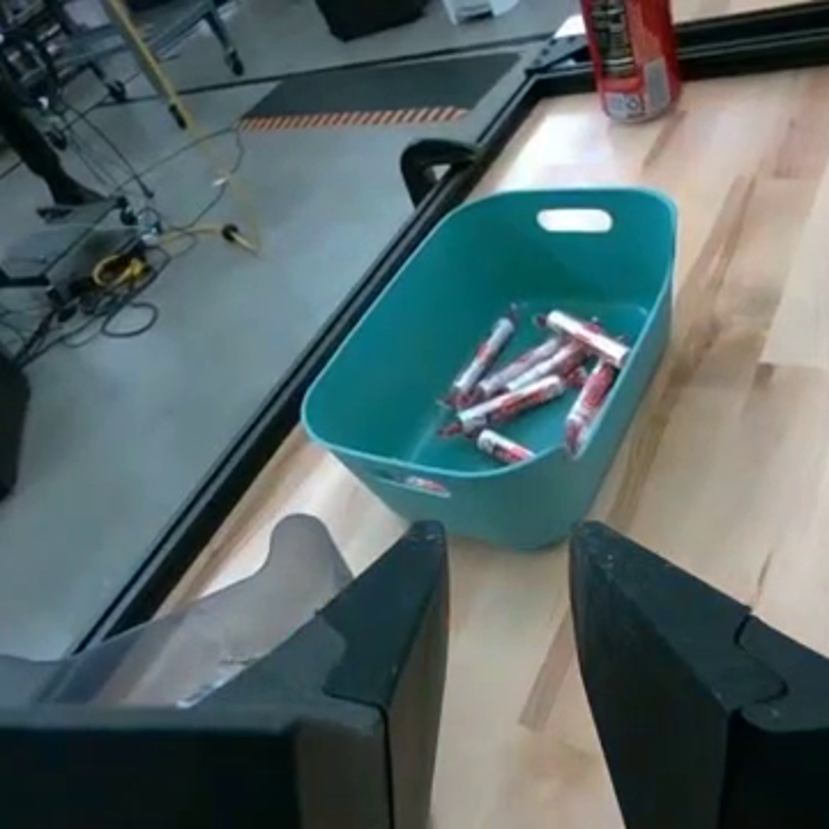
The teal bin at (x=540, y=249) moves left: farther from gripper? Write 1 for yes and 0 for no. -> 0
Quick check: if the gripper pushes 20 cm straight ahead, do the fingertips stop short of the teal bin at (x=540, y=249)? Write 1 for yes and 0 for no. -> 1
